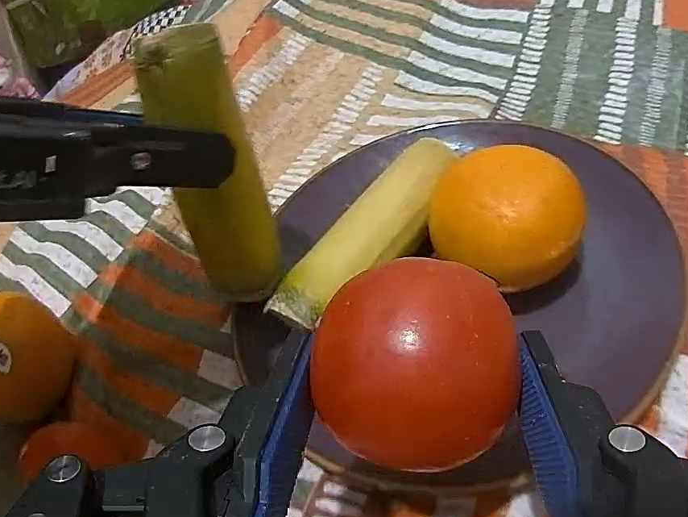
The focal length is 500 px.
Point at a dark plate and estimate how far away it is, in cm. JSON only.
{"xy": [636, 254], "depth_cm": 18.9}
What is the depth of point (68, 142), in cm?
8.0
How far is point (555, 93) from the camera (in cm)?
33.5
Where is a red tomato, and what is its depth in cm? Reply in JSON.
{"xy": [415, 363], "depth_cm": 9.3}
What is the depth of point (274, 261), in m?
0.19
